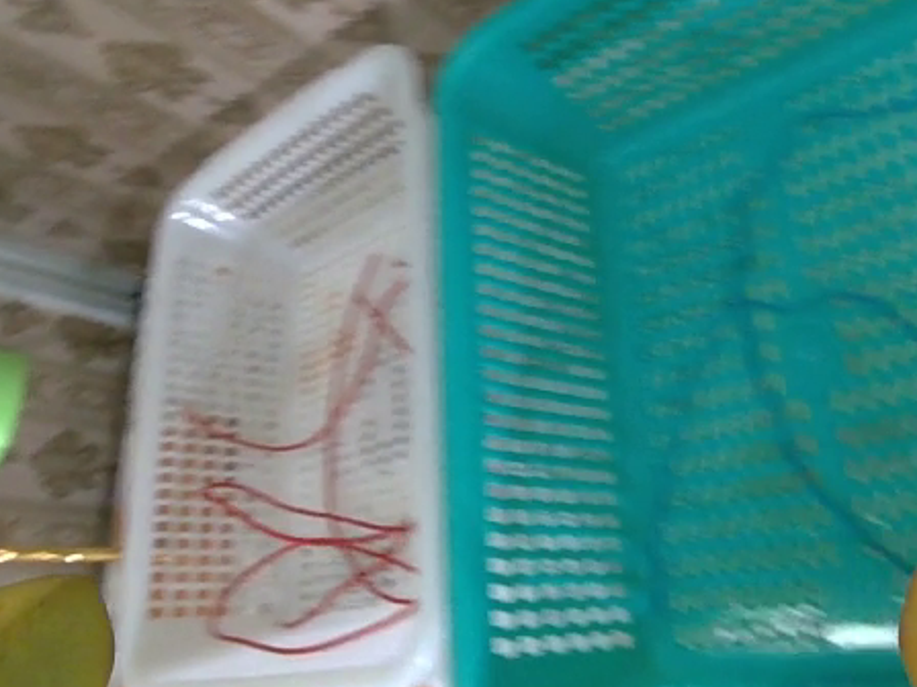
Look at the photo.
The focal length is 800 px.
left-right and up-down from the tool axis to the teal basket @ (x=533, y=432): Right 17 millimeters, down 137 millimeters
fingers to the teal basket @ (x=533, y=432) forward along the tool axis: 242 millimeters
